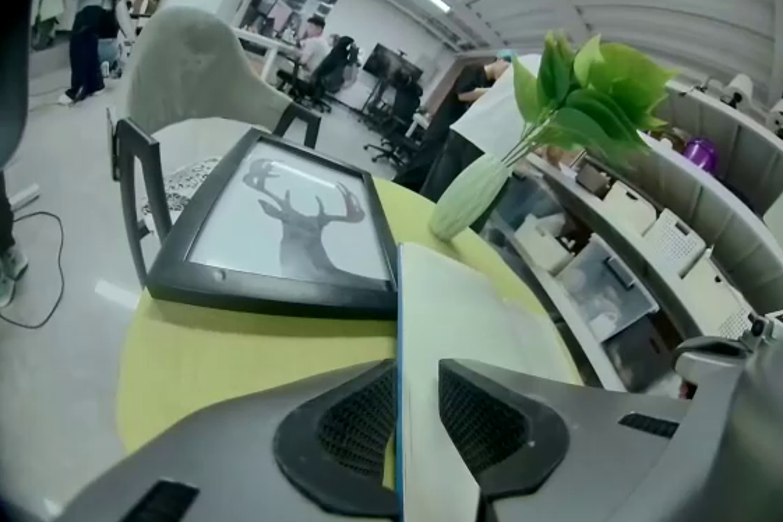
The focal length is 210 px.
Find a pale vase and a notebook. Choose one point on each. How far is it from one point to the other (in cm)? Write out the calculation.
Pale vase: at (480, 182), depth ≈ 23.9 cm
Notebook: at (437, 328), depth ≈ 14.1 cm
Gap across the image ≈ 15.3 cm
Depth gap = 23.9 - 14.1 = 9.8 cm
Total distance = √(gap across the image² + depth gap²) = √(15.3² + 9.8²) = 18.2 cm
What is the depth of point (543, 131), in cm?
18.8
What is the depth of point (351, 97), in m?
4.103
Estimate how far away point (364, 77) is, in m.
3.843
